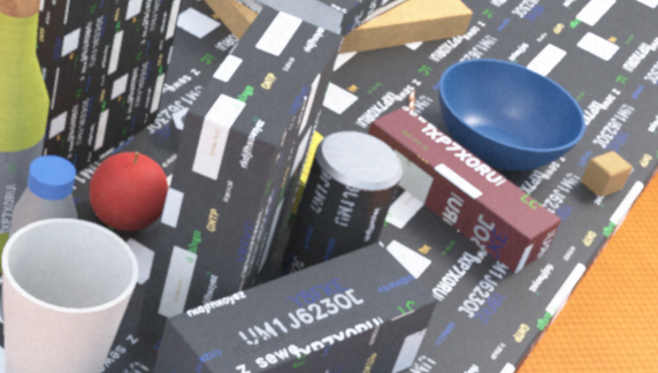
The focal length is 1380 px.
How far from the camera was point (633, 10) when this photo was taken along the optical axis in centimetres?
156.3

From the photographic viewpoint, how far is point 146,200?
3.417 feet

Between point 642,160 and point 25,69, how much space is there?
0.655 metres

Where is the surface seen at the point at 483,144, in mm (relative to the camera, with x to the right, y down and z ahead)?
(135, -37, 1211)

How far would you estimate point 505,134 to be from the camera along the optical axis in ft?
4.269

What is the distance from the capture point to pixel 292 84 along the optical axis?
3.049ft

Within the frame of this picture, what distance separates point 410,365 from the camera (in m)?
1.033

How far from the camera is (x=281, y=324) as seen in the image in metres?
0.932

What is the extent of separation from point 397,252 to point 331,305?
186mm

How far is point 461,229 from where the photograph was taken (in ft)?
3.851

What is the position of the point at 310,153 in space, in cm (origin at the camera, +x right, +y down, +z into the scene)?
(-1.6, -2.7, 114.2)

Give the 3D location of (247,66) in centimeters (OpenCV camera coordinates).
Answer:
(-5.5, -8.1, 93.3)

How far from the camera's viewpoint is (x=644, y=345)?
2.086 metres

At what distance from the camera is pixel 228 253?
93.3 cm
